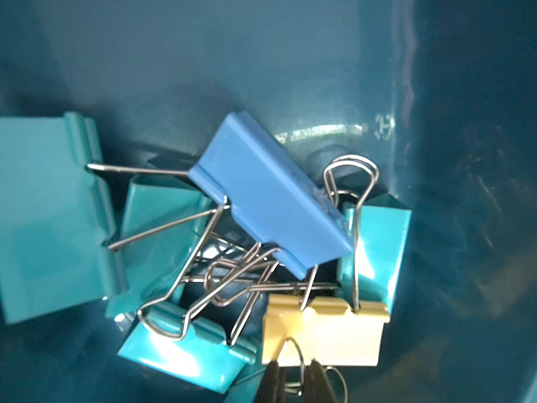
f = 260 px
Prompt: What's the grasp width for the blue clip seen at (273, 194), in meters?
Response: Around 0.026 m across.

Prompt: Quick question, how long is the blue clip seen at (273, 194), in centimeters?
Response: 5.0 cm end to end.

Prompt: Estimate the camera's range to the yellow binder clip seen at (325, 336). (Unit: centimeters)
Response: Looks like 10.8 cm.

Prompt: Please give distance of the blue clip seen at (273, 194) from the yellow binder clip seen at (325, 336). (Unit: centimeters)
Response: roughly 6.3 cm

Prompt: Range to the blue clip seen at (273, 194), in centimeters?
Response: Maybe 7.7 cm.

